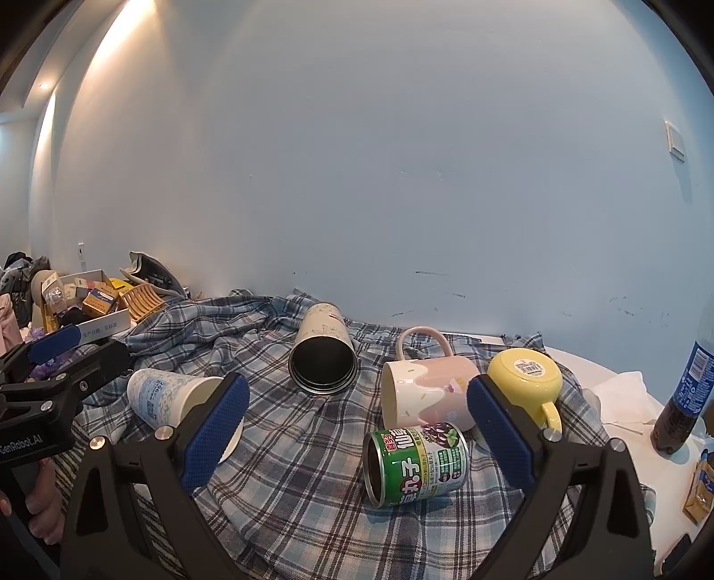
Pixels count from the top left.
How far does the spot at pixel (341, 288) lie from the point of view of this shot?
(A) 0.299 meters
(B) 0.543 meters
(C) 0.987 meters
B
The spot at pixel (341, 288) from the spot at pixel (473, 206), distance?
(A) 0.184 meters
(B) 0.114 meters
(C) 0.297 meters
C
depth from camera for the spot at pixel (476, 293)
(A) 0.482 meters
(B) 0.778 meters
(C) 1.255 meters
A
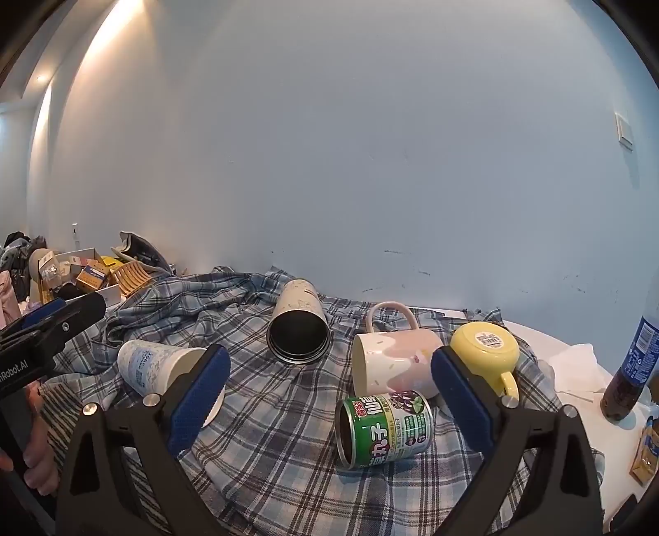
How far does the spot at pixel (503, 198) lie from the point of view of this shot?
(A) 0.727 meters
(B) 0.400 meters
B
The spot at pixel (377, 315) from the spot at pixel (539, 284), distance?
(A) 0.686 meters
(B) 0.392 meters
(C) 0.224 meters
B
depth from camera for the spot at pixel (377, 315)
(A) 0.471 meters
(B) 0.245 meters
A
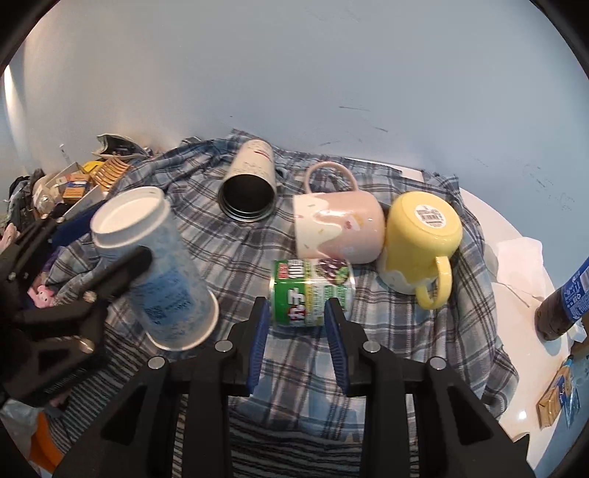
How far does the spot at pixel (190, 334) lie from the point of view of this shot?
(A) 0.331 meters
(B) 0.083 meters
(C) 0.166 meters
C
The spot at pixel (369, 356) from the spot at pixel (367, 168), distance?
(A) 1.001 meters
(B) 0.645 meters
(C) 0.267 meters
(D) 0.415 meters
D
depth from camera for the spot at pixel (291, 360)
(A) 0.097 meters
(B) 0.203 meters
B
